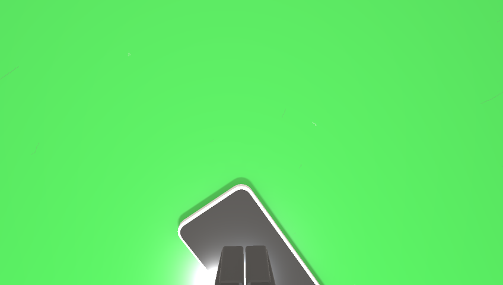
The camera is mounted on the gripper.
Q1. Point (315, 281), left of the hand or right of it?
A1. right

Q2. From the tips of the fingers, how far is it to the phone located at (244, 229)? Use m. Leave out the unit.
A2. 0.150

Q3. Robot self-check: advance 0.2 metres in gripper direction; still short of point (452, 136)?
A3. No.

